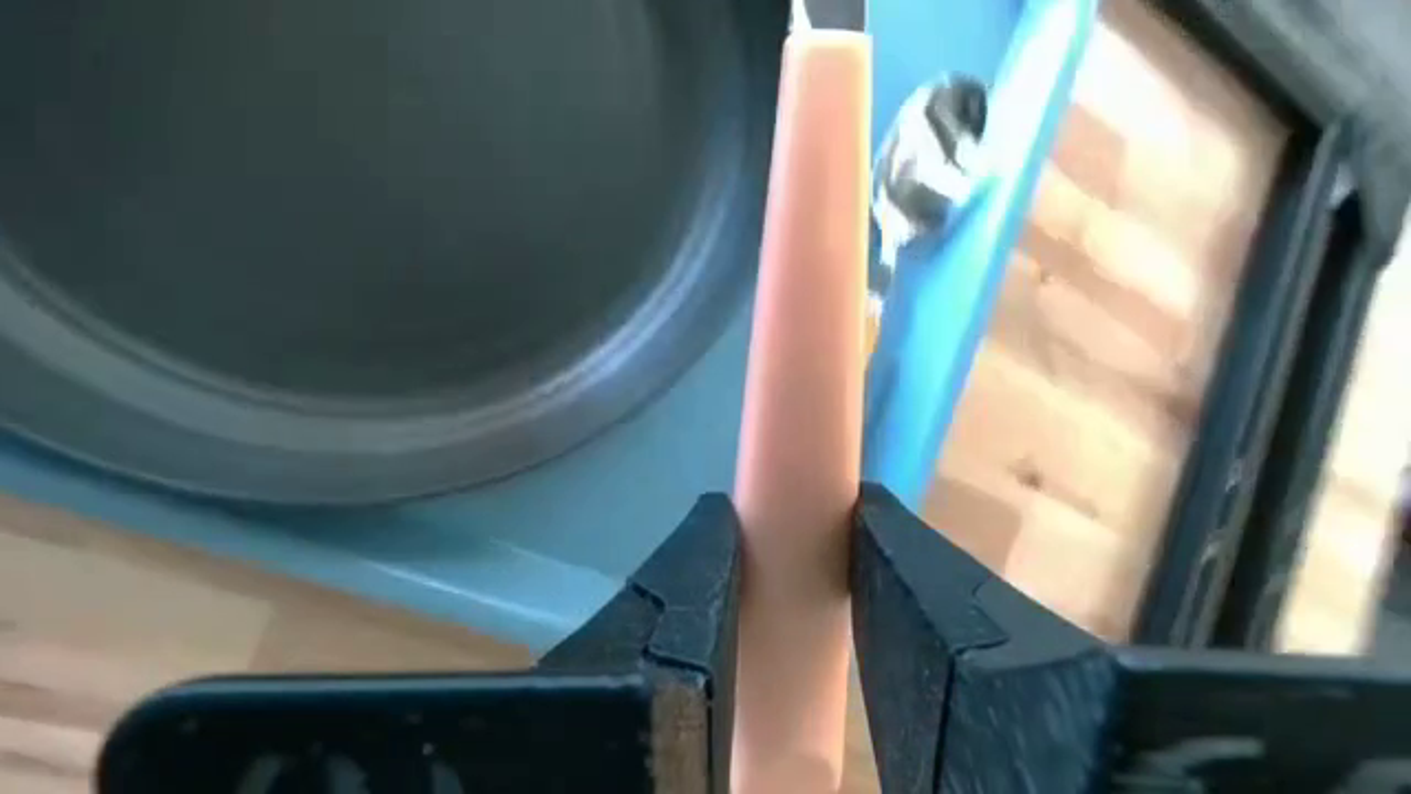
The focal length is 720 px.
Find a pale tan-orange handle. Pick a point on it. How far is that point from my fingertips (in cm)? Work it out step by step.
Where the fingertips would meet: pixel (788, 521), depth ~ 10.9 cm
Pale tan-orange handle: pixel (801, 426), depth ~ 9.6 cm
Ahead = object depth - fingertip depth = 9.6 - 10.9 = -1.3 cm
Right of the fingertips ~ 0.0 cm
Down from the fingertips ~ -1.5 cm
Total distance = sqrt(ahead**2 + right**2 + down**2) = sqrt((-1.3)**2 + 0.0**2 + (-1.5)**2) = 2.0 cm
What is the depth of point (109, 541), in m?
0.190
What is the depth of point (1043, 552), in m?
0.319
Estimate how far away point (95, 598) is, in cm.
18.9
